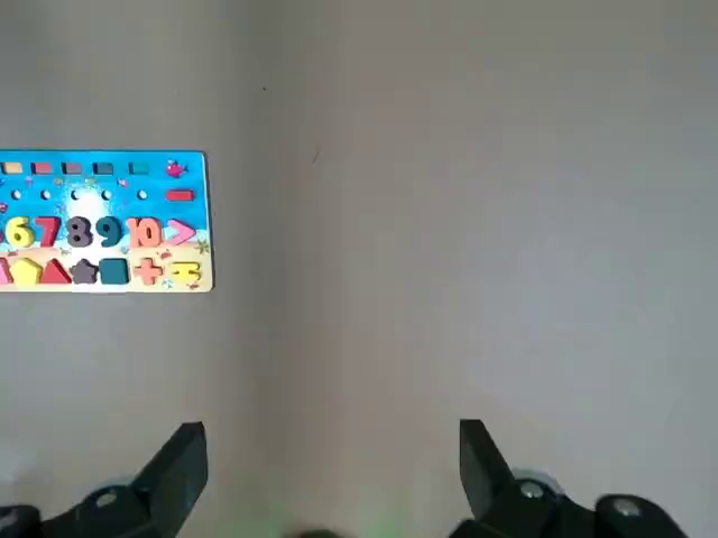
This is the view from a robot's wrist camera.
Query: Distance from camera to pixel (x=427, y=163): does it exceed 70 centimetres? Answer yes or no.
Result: No.
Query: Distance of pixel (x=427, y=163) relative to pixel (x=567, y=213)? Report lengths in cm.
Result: ~18.7 centimetres.
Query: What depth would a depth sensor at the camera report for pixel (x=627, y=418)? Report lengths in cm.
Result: ~60.2 centimetres.
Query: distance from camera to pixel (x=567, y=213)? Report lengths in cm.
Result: ~54.3 centimetres.
